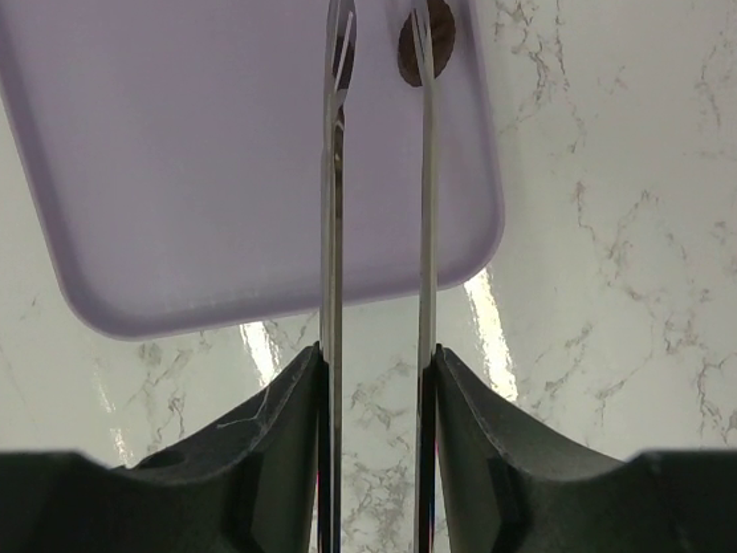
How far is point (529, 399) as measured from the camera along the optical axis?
266 mm

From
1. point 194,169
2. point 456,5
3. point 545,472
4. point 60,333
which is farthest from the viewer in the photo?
point 60,333

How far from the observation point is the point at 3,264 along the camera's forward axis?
27.6 cm

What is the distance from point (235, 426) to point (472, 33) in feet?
0.684

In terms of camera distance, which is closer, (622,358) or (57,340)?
(622,358)

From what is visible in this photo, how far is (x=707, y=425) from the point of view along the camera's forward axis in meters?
0.261

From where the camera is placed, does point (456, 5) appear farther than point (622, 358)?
No

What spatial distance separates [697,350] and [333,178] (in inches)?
7.93

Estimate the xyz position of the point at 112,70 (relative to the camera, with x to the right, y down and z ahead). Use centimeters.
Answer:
(-12.2, -9.8, 25.1)

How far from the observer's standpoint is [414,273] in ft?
0.840

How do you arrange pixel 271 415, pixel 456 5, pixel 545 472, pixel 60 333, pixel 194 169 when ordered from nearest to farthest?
1. pixel 545 472
2. pixel 271 415
3. pixel 456 5
4. pixel 194 169
5. pixel 60 333

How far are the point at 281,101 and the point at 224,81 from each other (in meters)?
0.029

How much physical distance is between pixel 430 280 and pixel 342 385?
0.073 meters

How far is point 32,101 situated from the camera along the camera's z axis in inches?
10.11

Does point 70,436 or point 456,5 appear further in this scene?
point 70,436

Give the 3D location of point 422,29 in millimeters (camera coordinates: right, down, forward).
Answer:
(23, -105, 221)

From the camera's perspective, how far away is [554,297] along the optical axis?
0.256 m

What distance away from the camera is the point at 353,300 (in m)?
0.262

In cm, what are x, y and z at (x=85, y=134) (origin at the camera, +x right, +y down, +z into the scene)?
(-13.9, -6.9, 25.7)

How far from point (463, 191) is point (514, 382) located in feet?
0.334

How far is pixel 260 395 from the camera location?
106 mm

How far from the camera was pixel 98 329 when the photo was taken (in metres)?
0.266

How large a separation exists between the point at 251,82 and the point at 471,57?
0.338 ft
